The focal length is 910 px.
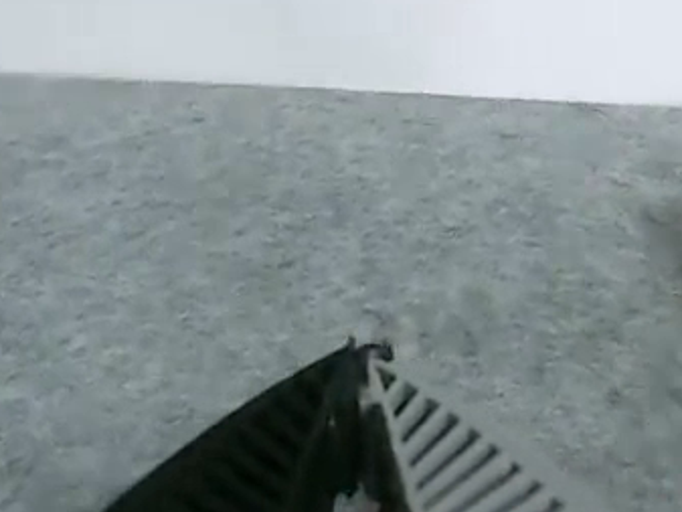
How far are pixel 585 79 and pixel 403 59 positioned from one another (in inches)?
3.49

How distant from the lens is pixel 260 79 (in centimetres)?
46.8

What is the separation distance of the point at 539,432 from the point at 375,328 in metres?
0.068

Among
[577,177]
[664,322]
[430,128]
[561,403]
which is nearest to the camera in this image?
[561,403]

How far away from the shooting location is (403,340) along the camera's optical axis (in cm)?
30.6

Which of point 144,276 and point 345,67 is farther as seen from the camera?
point 345,67

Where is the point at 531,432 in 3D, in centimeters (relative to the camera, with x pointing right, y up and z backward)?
(5.7, -5.3, -27.2)

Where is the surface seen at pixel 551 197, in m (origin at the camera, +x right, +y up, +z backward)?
(0.087, 0.024, -0.371)

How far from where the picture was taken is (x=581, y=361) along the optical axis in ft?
0.968

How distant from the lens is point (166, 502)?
0.327ft

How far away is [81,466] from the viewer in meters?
0.270

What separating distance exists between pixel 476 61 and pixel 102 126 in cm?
18.1

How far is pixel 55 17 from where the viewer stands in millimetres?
469

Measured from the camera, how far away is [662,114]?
423 mm

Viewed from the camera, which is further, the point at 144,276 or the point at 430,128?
the point at 430,128

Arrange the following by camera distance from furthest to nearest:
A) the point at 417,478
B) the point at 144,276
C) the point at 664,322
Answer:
the point at 144,276
the point at 664,322
the point at 417,478

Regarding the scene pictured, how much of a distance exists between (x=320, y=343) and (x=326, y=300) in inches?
0.90

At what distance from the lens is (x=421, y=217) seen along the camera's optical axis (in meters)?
0.364

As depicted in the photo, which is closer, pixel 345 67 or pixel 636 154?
pixel 636 154

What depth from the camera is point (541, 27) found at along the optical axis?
16.57 inches

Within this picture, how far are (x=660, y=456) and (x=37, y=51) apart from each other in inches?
14.66

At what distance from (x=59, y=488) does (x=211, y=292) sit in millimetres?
91

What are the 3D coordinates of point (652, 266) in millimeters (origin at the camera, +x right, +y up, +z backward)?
(116, -4, -334)
